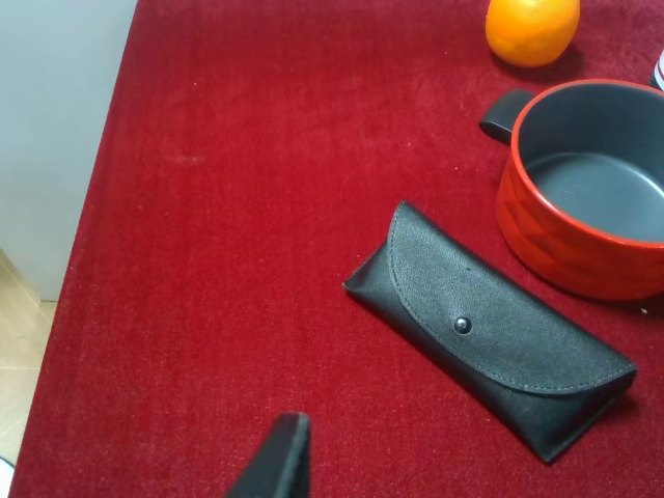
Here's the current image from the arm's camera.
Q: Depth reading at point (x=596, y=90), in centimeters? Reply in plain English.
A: Seen from the camera, point (x=596, y=90) lies at a depth of 43.2cm.
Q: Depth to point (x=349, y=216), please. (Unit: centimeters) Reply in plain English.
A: The camera sees point (x=349, y=216) at a depth of 44.0cm.
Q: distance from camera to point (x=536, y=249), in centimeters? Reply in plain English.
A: The range from the camera to point (x=536, y=249) is 39.5cm.
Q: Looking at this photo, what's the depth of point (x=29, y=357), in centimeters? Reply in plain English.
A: The camera depth at point (x=29, y=357) is 112.2cm.
